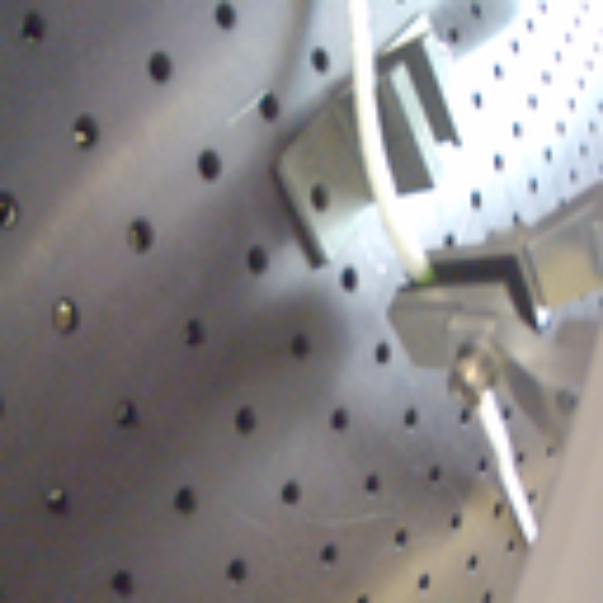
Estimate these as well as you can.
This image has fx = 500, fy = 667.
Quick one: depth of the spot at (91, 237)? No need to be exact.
5 in
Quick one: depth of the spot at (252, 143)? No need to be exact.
6 in
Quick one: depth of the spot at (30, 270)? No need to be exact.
4 in
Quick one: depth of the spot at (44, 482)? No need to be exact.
4 in
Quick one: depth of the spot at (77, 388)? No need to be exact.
4 in
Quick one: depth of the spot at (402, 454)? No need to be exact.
7 in
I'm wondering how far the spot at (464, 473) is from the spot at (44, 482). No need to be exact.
7 in
